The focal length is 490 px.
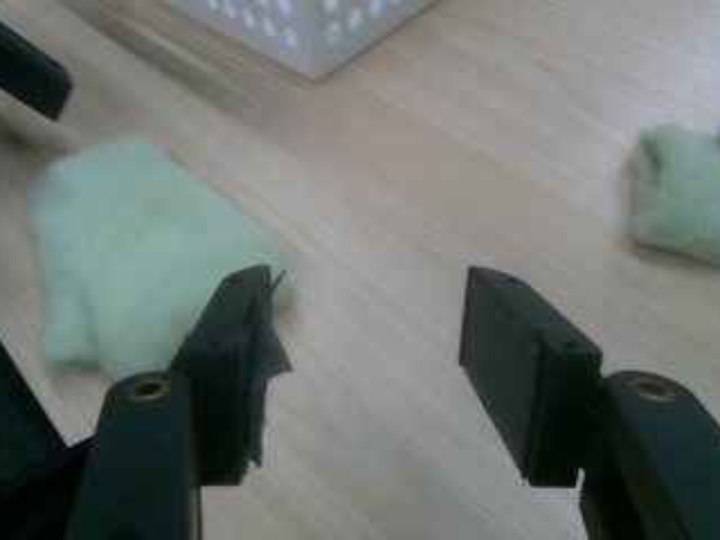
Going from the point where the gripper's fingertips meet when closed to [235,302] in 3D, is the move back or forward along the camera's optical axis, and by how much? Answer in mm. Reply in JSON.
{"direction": "back", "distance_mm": 28}

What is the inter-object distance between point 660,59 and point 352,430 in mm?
230

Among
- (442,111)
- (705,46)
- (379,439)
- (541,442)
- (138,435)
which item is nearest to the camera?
(138,435)

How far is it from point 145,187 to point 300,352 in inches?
3.78

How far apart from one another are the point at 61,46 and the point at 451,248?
254 mm

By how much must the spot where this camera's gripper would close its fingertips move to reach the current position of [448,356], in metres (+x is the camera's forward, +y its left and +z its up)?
(0.051, -0.029, -0.020)

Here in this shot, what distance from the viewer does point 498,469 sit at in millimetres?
145

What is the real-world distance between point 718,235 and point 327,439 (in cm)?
14.7

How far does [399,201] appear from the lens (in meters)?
0.20

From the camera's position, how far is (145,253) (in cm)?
17.3

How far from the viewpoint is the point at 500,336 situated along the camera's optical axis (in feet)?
0.29

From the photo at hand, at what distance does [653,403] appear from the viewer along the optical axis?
0.223 ft

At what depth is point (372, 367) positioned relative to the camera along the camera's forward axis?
16.2cm

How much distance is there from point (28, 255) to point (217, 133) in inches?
3.83

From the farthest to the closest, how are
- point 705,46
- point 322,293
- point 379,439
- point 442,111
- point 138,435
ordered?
1. point 705,46
2. point 442,111
3. point 322,293
4. point 379,439
5. point 138,435

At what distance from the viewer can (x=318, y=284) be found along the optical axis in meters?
0.18

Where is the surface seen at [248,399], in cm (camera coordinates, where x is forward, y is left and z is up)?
(7.5, 1.8, -2.0)

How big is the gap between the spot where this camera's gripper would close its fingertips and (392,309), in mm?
63

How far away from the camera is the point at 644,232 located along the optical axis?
0.590ft

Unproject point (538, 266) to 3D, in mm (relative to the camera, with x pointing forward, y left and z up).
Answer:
(182, -64, 1)

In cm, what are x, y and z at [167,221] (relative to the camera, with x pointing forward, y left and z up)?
(18.2, 7.4, 1.9)

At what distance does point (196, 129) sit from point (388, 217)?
0.346ft

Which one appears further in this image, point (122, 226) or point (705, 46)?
point (705, 46)

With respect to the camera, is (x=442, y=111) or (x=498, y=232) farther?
(x=442, y=111)

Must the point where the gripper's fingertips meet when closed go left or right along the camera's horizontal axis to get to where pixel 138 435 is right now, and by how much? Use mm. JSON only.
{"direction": "left", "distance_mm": 27}

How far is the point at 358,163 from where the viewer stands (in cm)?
21.3

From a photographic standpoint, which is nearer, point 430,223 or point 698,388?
point 698,388
